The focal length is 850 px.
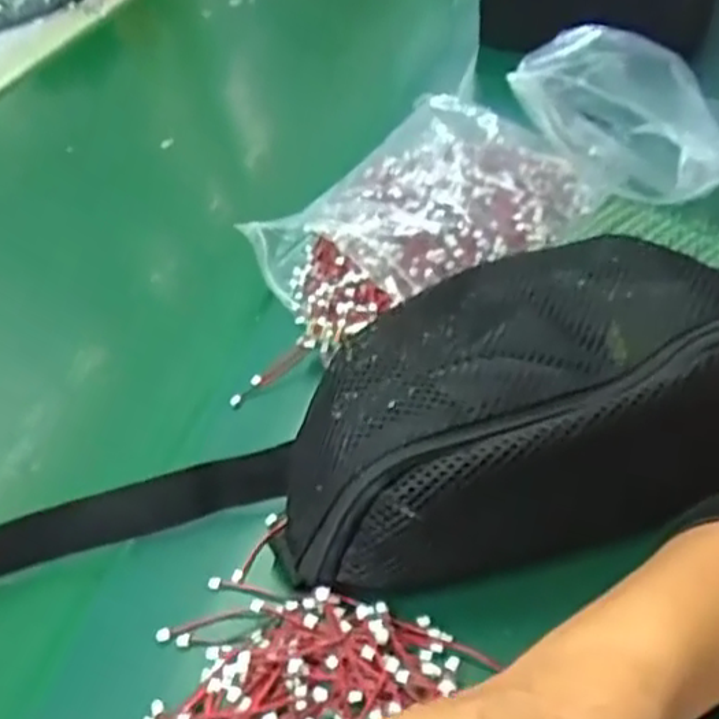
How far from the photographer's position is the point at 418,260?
0.492 m

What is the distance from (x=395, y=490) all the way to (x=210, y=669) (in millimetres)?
101

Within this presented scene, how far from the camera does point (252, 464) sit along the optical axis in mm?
389

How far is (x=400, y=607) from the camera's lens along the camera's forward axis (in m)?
0.348

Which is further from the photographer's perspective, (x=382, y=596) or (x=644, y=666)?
(x=382, y=596)

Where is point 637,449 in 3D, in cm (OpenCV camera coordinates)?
(10.6, 3.5, 32.2)

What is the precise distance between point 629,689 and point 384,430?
147 millimetres

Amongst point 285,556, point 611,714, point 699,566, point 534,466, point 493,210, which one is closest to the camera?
point 611,714

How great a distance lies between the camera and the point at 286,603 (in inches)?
14.08

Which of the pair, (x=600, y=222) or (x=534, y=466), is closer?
(x=534, y=466)

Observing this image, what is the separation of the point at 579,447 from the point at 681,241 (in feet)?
0.767

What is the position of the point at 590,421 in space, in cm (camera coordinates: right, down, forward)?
(8.9, 2.4, 32.6)

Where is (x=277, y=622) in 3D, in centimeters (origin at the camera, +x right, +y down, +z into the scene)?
(-3.3, 10.7, 34.6)

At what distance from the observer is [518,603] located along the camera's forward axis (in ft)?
1.132

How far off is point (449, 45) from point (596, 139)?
0.379 metres

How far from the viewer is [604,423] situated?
1.059ft

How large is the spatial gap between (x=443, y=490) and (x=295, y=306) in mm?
219

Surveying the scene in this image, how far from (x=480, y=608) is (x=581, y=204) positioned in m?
0.331

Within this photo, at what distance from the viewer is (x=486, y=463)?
323mm

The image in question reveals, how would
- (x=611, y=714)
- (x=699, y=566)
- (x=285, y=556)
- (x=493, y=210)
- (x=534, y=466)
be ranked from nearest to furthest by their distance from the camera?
(x=611, y=714) < (x=699, y=566) < (x=534, y=466) < (x=285, y=556) < (x=493, y=210)

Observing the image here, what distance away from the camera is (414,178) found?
54.4 cm

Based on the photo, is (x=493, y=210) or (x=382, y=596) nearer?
(x=382, y=596)

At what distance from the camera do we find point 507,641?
1.122 feet
